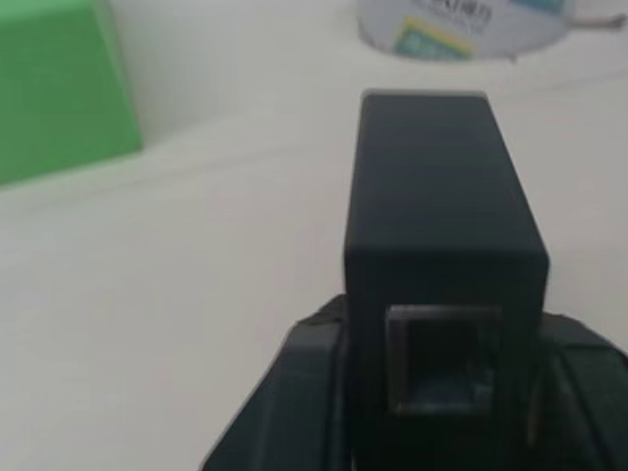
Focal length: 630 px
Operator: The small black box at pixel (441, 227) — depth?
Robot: around 70 millimeters
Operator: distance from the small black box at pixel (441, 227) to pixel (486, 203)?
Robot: around 8 millimeters
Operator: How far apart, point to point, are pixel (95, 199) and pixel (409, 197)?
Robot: around 138 millimeters
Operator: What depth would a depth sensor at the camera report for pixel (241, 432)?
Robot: around 64 millimeters
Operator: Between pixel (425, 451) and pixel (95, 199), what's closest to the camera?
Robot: pixel (425, 451)
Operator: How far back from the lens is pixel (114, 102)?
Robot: around 201 millimeters
